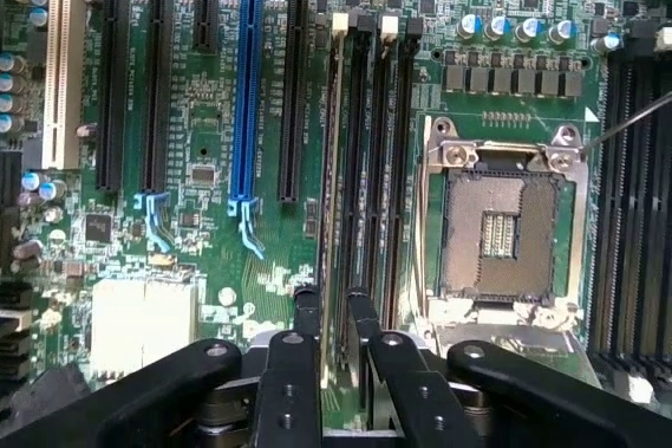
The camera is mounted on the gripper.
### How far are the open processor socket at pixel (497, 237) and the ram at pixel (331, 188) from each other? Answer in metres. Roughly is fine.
Approximately 0.08 metres.

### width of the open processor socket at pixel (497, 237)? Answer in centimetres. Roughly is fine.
Approximately 7 centimetres.

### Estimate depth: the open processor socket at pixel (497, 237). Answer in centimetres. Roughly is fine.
Approximately 21 centimetres.

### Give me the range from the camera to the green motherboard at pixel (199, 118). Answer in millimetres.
Approximately 211 millimetres.

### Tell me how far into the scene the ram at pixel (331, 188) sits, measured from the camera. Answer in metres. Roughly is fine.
Approximately 0.21 metres.

